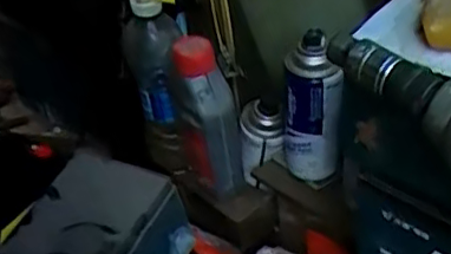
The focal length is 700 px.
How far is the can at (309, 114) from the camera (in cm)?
73.5
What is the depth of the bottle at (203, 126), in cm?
79.1
